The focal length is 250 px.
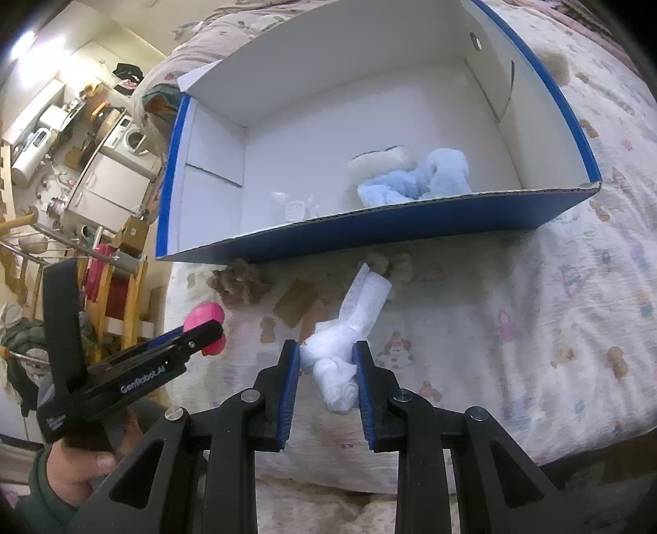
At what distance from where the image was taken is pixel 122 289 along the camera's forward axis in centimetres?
133.1

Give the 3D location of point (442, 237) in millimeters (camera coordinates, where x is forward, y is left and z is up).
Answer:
(196, -98, 40)

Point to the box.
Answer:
(369, 234)

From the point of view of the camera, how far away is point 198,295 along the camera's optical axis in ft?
1.068

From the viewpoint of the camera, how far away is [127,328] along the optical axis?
3.779 feet

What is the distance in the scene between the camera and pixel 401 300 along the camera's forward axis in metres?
0.201

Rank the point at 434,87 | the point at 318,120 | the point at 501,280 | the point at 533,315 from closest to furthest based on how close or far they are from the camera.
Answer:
the point at 533,315, the point at 501,280, the point at 434,87, the point at 318,120

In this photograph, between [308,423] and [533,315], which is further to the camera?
[308,423]

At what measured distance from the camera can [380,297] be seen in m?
0.149

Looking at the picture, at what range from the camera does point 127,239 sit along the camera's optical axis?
1.603 meters

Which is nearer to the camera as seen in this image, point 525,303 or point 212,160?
point 525,303

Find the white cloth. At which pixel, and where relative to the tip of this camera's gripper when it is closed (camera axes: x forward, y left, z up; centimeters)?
[345,353], offset (-0.3, -0.8, 0.2)

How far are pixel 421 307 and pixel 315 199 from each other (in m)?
0.156

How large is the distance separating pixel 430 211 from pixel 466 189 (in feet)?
0.211

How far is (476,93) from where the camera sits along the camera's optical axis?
174mm

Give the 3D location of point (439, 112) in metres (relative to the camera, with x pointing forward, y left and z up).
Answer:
(0.196, -0.117, 0.178)

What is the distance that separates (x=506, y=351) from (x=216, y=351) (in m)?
0.237

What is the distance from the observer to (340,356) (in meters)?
0.124

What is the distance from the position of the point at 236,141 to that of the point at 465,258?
32.8 cm
